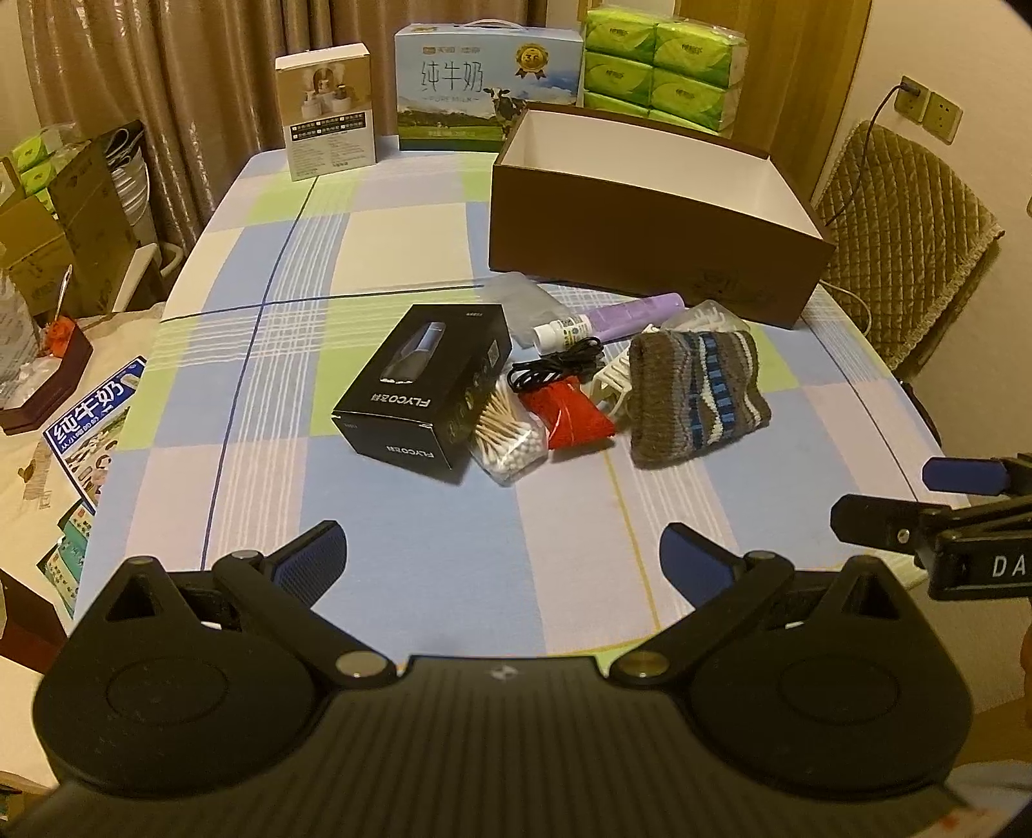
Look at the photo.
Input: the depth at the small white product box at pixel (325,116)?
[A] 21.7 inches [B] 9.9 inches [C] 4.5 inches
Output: [A] 21.7 inches
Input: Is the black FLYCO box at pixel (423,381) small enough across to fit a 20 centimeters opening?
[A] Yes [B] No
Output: [A] Yes
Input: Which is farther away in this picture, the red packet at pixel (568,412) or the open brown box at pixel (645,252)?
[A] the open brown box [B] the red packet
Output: [A] the open brown box
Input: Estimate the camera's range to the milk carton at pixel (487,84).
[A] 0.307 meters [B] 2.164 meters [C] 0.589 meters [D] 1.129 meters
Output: [C] 0.589 meters
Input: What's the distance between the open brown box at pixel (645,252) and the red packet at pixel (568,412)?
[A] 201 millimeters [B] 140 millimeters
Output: [A] 201 millimeters
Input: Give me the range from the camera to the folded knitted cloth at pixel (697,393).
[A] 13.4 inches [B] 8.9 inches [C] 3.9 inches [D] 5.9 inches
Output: [A] 13.4 inches
